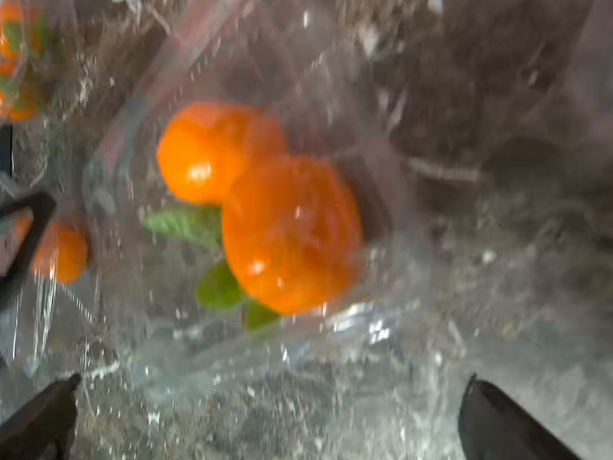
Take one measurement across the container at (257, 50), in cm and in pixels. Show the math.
True size ≈ 23.0 cm
Edge pixels: (182, 17), (289, 365)
Size in pixels = √((289 − 182)² + (365 − 17)²) = 364 px
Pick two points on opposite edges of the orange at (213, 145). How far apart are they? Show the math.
True size ≈ 5.5 cm
Edge pixels: (166, 183), (258, 111)
Size in pixels = √((258 − 166)² + (183 − 111)²) = 117 px
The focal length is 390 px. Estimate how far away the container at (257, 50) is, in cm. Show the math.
Distance from the camera = focal length × true size ÷ size in pixels = 390 × 23.0 ÷ 364 = 24.6 cm
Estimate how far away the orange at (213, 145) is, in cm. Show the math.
Distance from the camera = focal length × true size ÷ size in pixels = 390 × 5.5 ÷ 117 = 18.3 cm
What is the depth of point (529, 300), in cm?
13.8
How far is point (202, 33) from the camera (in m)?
0.27
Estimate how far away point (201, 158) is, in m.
0.17
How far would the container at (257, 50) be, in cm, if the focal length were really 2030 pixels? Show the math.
Distance from the camera = focal length × true size ÷ size in pixels = 2030 × 23.0 ÷ 364 = 128.3 cm
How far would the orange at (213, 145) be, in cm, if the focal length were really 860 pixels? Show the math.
Distance from the camera = focal length × true size ÷ size in pixels = 860 × 5.5 ÷ 117 = 40.4 cm
